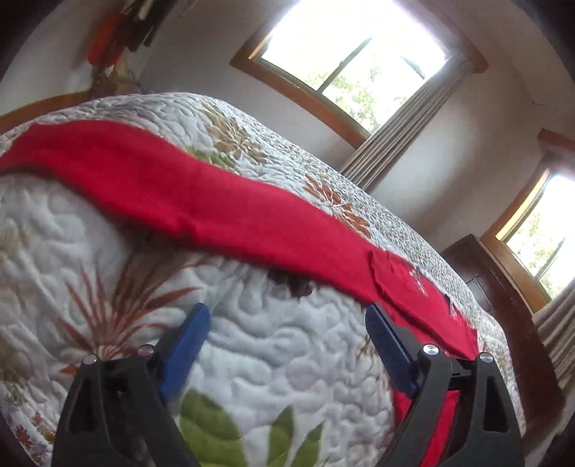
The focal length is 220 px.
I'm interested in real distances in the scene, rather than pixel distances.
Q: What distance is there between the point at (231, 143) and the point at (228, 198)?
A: approx. 15.9 centimeters
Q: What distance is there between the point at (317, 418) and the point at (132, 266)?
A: approx. 14.4 centimeters
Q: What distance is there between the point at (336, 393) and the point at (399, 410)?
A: approx. 9.6 centimeters
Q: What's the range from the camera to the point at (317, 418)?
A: approx. 10.4 centimeters
